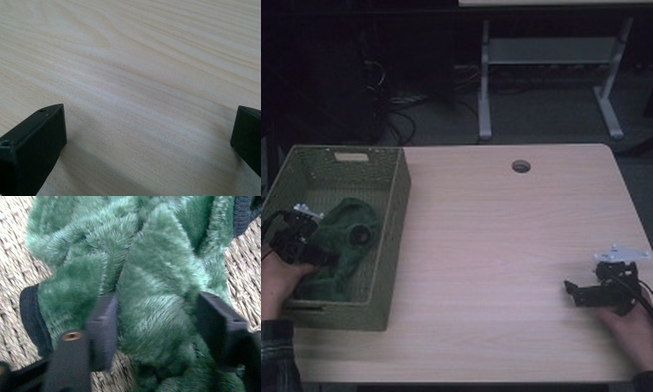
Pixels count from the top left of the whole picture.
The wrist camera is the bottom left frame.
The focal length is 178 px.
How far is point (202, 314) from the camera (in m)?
0.091
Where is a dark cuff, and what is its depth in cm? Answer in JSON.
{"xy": [31, 318], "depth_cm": 9.7}
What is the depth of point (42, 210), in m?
0.115
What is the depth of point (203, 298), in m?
0.091
